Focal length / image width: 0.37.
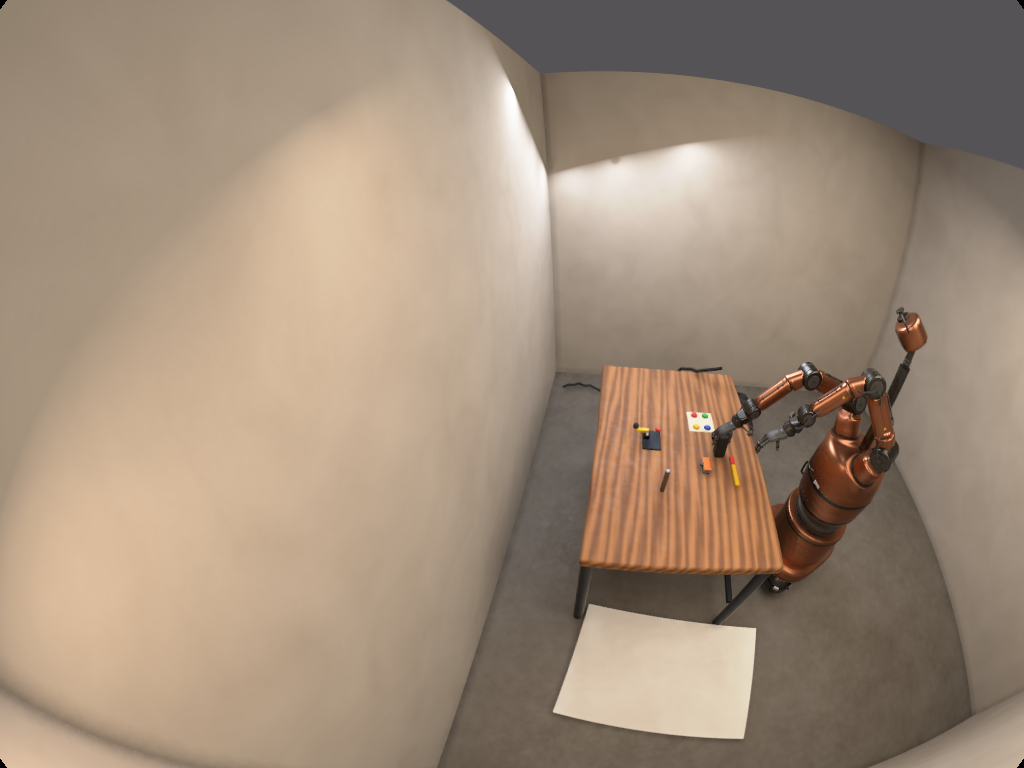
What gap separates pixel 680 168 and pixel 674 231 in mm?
488

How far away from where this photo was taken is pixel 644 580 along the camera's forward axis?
1.835m

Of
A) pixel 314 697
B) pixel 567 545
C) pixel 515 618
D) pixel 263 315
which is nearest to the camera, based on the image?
pixel 263 315

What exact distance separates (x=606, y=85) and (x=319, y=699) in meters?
3.259

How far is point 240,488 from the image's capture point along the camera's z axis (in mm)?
429

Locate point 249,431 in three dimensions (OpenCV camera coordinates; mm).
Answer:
(-370, 67, 449)

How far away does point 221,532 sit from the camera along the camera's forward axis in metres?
0.388

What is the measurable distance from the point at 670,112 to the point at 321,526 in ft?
9.633

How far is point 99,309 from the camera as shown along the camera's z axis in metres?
0.218

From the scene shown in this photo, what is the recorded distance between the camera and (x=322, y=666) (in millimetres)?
556

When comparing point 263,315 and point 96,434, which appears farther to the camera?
point 263,315

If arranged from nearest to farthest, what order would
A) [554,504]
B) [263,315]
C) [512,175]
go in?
[263,315], [512,175], [554,504]

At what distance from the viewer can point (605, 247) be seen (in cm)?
275.1

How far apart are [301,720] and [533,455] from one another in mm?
2326

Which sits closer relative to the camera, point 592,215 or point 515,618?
point 515,618

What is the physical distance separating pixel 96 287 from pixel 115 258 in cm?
3.7

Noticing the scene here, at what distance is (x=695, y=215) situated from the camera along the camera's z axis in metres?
2.411

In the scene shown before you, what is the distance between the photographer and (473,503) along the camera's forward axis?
1.456m

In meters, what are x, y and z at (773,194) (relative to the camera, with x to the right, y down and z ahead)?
(1.931, -1.399, 2.119)

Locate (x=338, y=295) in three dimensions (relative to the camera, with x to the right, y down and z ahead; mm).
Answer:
(-310, -158, 623)

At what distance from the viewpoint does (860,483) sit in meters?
1.084

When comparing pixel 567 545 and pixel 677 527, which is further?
pixel 567 545

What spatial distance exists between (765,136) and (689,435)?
2221mm
